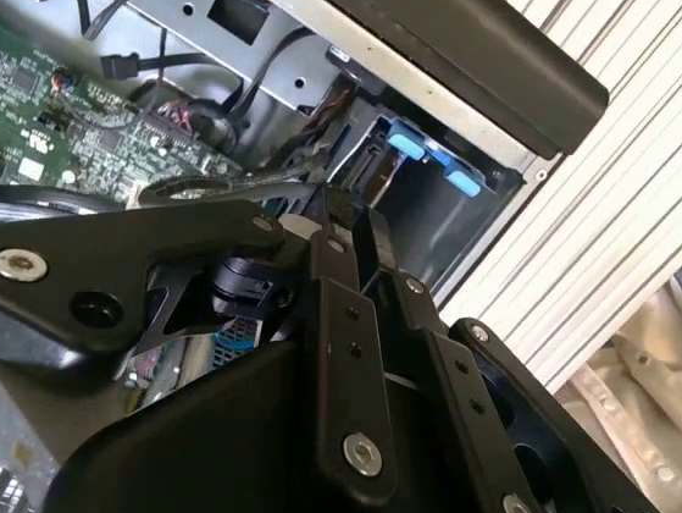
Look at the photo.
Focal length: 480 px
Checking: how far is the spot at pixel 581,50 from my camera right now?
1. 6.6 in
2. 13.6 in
2
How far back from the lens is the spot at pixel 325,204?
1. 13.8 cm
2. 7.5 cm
1
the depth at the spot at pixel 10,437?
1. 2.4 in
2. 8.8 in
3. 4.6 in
1
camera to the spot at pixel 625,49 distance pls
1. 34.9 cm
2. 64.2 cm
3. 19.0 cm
1
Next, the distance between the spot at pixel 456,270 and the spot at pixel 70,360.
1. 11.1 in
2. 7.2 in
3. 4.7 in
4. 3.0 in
2
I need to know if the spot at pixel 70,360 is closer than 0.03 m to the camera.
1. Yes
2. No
2
